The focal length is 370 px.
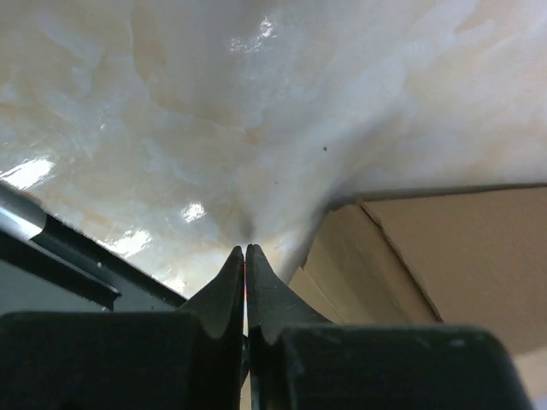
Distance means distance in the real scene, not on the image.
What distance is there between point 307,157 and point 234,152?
0.03 metres

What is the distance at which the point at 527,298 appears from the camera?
0.13 meters

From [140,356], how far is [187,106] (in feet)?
0.26

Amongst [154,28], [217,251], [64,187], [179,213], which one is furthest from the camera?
[217,251]

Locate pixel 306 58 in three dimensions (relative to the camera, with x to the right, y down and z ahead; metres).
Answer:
(0.009, -0.039, 0.099)

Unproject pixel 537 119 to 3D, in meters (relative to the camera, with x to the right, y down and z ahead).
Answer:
(0.097, -0.032, 0.143)

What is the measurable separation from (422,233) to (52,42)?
0.13 meters

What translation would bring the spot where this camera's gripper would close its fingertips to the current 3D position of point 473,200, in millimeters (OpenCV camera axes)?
(95, -21, 12)

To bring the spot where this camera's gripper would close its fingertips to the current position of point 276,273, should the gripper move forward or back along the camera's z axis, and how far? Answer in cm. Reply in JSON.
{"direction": "forward", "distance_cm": 2.8}

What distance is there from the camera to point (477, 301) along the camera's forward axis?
12.2cm

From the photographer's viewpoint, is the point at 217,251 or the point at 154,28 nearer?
the point at 154,28

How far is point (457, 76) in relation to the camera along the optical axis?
0.12 meters

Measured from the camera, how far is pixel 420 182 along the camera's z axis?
6.02 inches

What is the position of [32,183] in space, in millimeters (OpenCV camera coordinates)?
(-71, -6, 103)

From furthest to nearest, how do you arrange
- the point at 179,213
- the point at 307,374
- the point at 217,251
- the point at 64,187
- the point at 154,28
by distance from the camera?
the point at 217,251 → the point at 179,213 → the point at 64,187 → the point at 154,28 → the point at 307,374

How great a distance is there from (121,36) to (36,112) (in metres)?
0.03

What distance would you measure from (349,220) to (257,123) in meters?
0.06

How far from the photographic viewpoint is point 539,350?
115mm

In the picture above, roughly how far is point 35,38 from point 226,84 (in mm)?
45

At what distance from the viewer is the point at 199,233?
0.461 ft

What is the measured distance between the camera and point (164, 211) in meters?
0.13

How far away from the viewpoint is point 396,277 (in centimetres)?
12.6

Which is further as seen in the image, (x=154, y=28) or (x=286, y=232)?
(x=286, y=232)

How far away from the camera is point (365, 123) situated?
12.2 cm

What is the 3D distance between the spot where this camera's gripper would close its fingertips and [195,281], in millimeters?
33

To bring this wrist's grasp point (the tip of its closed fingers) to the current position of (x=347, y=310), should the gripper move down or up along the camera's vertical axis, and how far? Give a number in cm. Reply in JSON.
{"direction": "down", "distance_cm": 2.1}

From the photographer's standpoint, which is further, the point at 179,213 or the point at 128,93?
the point at 179,213
